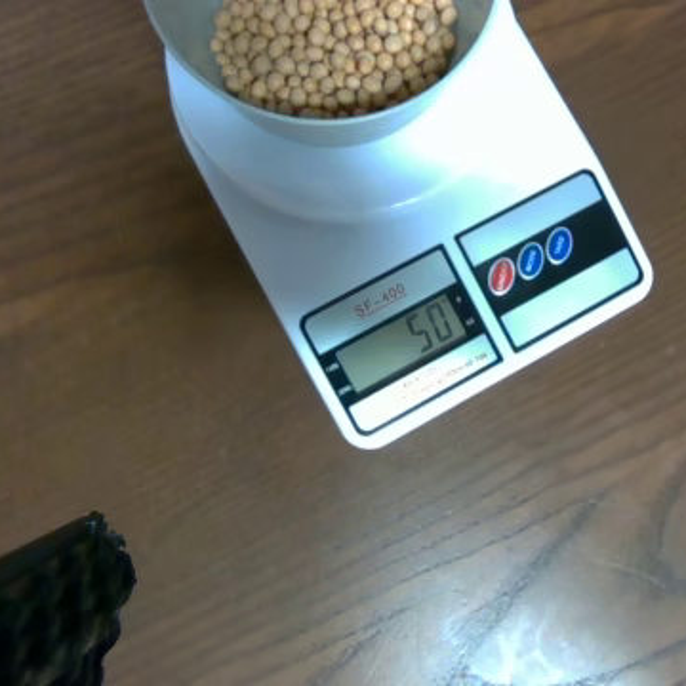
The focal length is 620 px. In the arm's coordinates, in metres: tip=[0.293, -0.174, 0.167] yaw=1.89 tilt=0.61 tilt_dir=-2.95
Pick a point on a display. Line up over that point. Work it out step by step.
Display: pixel (427, 330)
Going straight down, the gripper lands at: (389, 482)
Gap right in the picture ~ 0.015 m
Gap up in the picture ~ 0.064 m
Picture right, in the arm's axes = (cos(yaw), sin(yaw)) = (cos(1.89), sin(1.89)) = (-0.314, 0.949)
Picture up, in the arm's axes = (-sin(yaw), cos(yaw)) = (-0.949, -0.314)
Move = gap right * picture right + gap up * picture up = 0.015 * (-0.314, 0.949) + 0.064 * (-0.949, -0.314) = (-0.065, -0.006) m
Goal = tip + move = (0.293, -0.174) + (-0.065, -0.006) = (0.228, -0.180) m
Distance to move = sqrt((-0.065)**2 + (-0.006)**2) = 0.065 m
Lined up already (within 0.02 m)? 0.065 >= 0.02, so no
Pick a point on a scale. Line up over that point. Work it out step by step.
Scale: pixel (441, 244)
Going straight down, the gripper lands at: (389, 482)
Gap right in the picture ~ 0.019 m
Gap up in the picture ~ 0.099 m
Picture right, in the arm's axes = (cos(yaw), sin(yaw)) = (cos(1.89), sin(1.89)) = (-0.314, 0.949)
Picture up, in the arm's axes = (-sin(yaw), cos(yaw)) = (-0.949, -0.314)
Move = gap right * picture right + gap up * picture up = 0.019 * (-0.314, 0.949) + 0.099 * (-0.949, -0.314) = (-0.100, -0.013) m
Goal = tip + move = (0.293, -0.174) + (-0.100, -0.013) = (0.193, -0.187) m
Distance to move = sqrt((-0.100)**2 + (-0.013)**2) = 0.101 m
Lined up already (within 0.02 m)? 0.101 >= 0.02, so no
